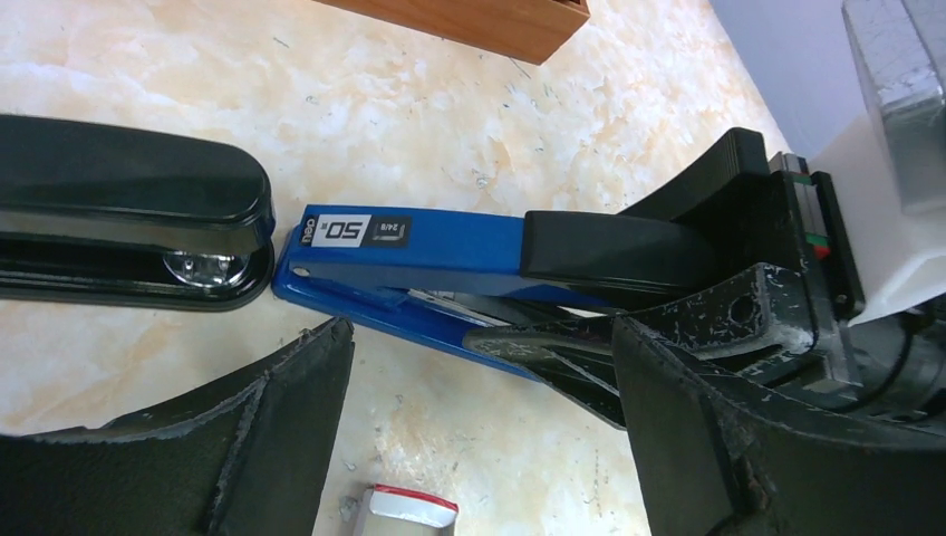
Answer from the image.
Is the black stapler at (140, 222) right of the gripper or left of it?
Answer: Left
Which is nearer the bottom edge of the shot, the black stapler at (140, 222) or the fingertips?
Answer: The fingertips
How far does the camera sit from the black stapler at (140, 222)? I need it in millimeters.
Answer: 120 mm
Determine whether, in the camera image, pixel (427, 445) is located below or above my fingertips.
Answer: Below
